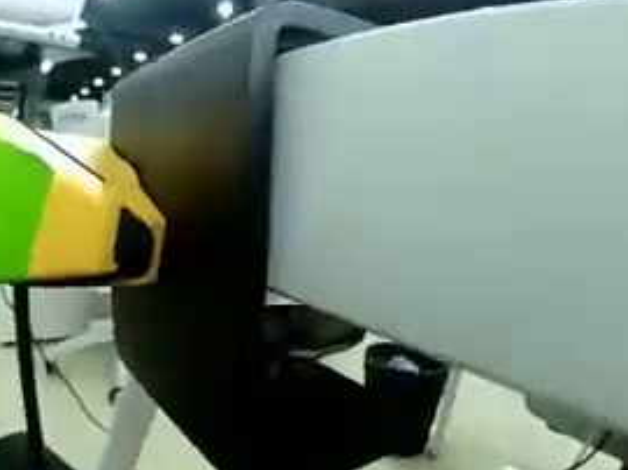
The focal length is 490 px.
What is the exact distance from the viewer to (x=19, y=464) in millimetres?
873

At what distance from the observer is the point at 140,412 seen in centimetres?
65.3

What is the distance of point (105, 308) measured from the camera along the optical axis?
6.092ft

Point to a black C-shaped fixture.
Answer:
(208, 264)

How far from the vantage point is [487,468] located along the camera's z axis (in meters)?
1.245

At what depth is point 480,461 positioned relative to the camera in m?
1.281
